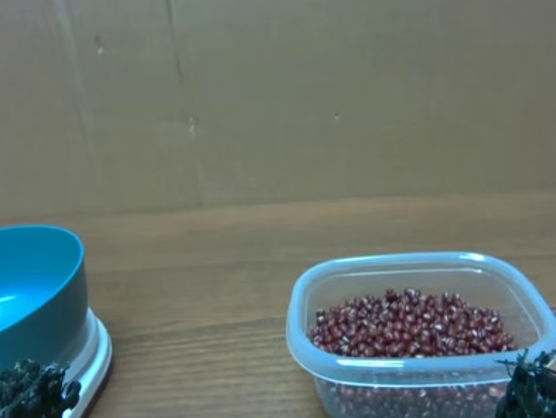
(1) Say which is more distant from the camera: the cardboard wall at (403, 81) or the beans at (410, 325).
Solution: The cardboard wall.
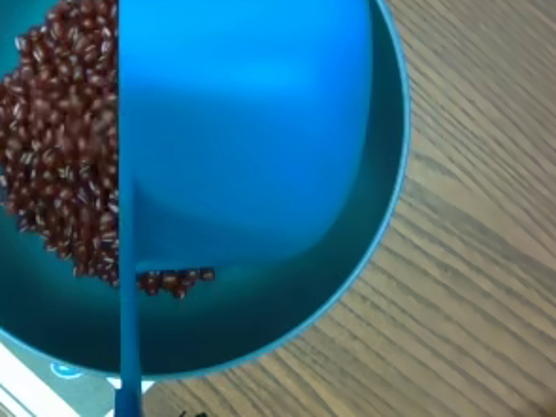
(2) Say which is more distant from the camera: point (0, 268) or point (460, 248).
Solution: Point (460, 248).
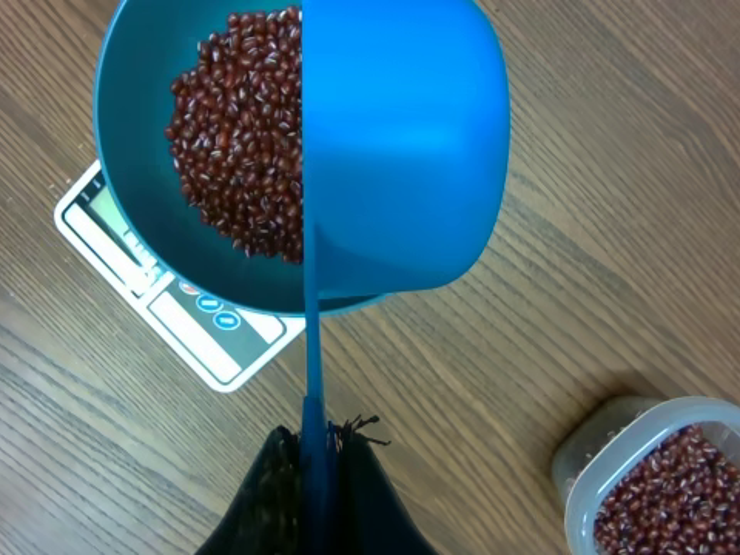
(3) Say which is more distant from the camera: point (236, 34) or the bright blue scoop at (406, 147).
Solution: Point (236, 34).
